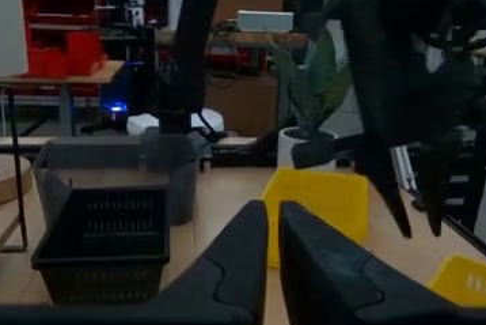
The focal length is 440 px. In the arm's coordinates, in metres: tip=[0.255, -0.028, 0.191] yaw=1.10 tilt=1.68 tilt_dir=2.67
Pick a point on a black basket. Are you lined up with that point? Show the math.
Black basket: at (113, 219)
Going straight down, the gripper lands: below the picture
Error right in the picture ≈ -0.148 m
Error up in the picture ≈ 0.370 m
Picture right, in the arm's axes = (cos(yaw), sin(yaw)) = (cos(1.10), sin(1.10)) = (0.454, 0.891)
Picture up, in the arm's axes = (-sin(yaw), cos(yaw)) = (-0.891, 0.454)
Move = error right * picture right + error up * picture up = -0.148 * (0.454, 0.891) + 0.370 * (-0.891, 0.454) = (-0.397, 0.036) m
Goal = tip + move = (0.255, -0.028) + (-0.397, 0.036) = (-0.142, 0.008) m
Distance to move = sqrt((-0.397)^2 + 0.036^2) = 0.399 m
Lined up (within 0.02 m)? 0.399 >= 0.02, so no
